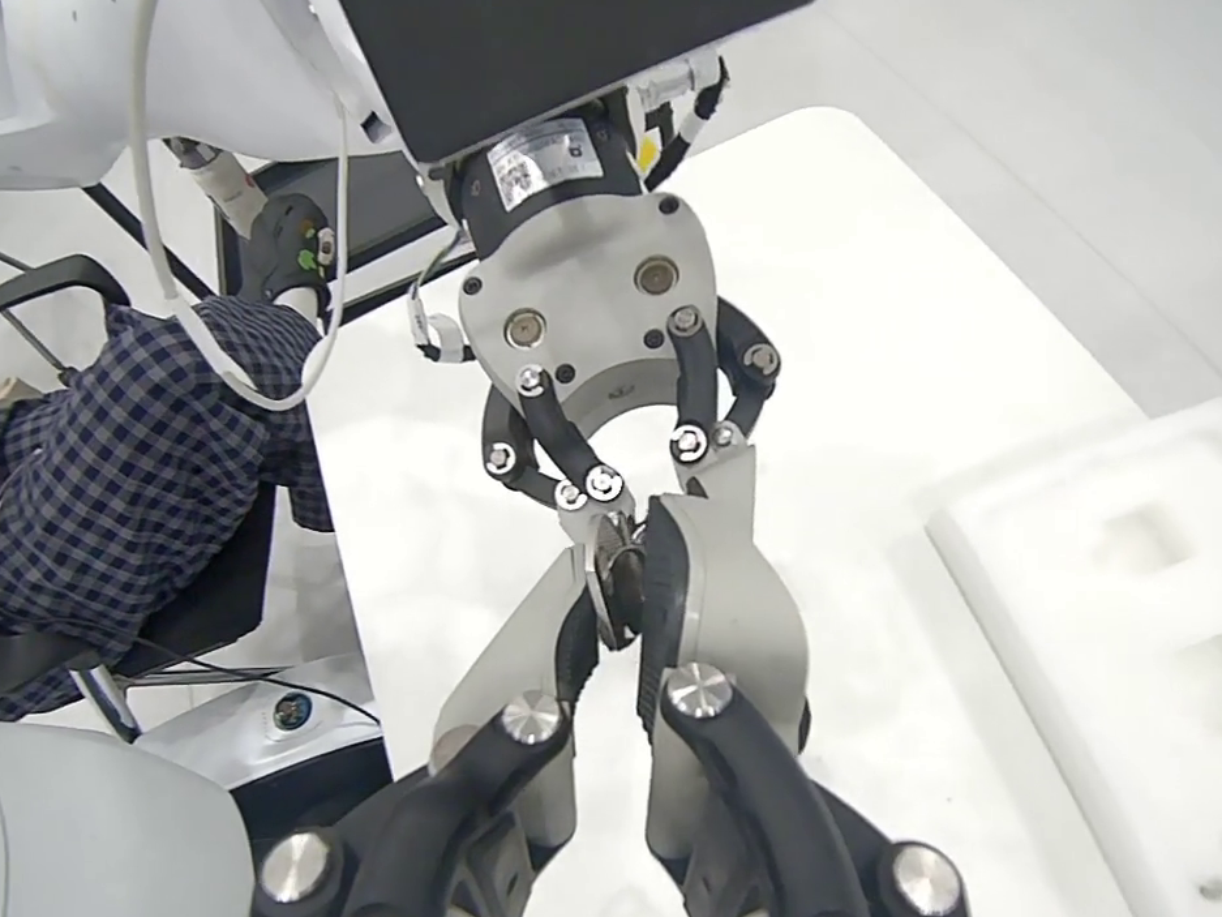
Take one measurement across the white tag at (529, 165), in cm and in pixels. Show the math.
Actual size ≈ 2.9 cm
Edge pixels: (494, 179), (591, 143)
Apparent size = √((591 - 494)² + (179 - 143)²) = 103 px
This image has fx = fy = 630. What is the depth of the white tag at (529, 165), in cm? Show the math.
Depth = focal length · actual size / apparent size = 630 · 2.9 / 103 = 17.7 cm
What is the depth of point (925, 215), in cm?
53.5
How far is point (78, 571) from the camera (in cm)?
58.0
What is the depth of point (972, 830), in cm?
36.7
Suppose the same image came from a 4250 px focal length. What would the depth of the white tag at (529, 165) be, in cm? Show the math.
Depth = focal length · actual size / apparent size = 4250 · 2.9 / 103 = 119.7 cm
